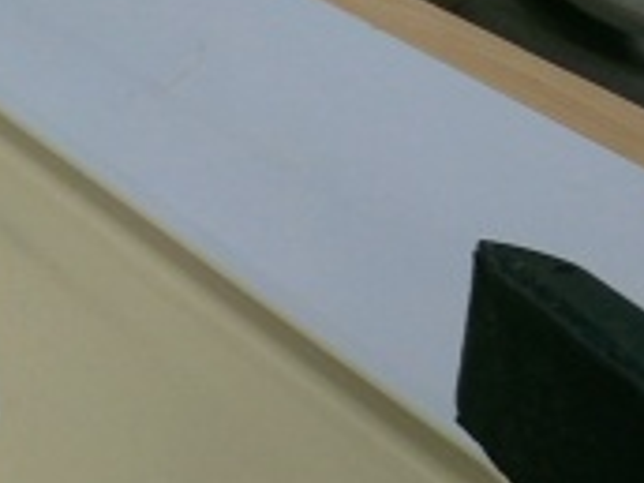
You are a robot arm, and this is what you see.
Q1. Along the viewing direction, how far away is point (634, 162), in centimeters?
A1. 43.5 centimeters.

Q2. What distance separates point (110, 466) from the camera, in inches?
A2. 9.4 inches.

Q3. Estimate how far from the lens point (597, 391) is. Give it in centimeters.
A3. 8.2 centimeters.

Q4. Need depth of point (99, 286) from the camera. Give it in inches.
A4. 11.2 inches.

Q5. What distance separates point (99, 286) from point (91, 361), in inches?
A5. 1.3 inches.

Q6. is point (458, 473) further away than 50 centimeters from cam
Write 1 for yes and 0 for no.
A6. 0

